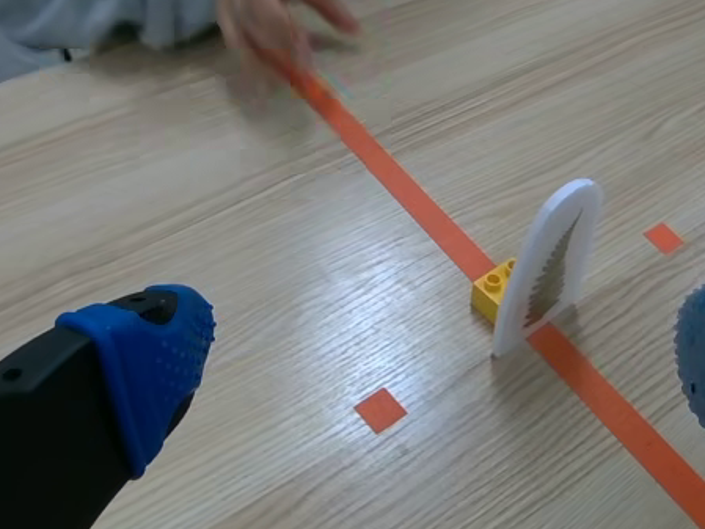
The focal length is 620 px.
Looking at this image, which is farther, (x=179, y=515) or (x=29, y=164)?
(x=29, y=164)

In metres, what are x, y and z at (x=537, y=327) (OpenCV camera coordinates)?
(0.104, 0.035, 0.340)

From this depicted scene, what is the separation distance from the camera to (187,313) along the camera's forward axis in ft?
0.345

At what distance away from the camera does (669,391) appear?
1.029ft

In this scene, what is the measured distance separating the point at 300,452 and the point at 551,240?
15.8cm

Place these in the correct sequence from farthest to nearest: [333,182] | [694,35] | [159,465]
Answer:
[694,35], [333,182], [159,465]

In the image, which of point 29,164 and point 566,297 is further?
point 29,164

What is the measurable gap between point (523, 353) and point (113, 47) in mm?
408

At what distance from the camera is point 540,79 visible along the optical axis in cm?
47.7

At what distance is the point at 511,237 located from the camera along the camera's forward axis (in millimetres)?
382

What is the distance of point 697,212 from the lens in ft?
1.277

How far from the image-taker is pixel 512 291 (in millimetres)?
285

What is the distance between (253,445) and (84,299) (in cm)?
14.0

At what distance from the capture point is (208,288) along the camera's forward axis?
14.50 inches

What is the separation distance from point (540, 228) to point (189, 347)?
190mm

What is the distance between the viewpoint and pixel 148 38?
49.7 cm

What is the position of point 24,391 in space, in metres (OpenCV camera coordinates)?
(-0.039, 0.015, 0.075)
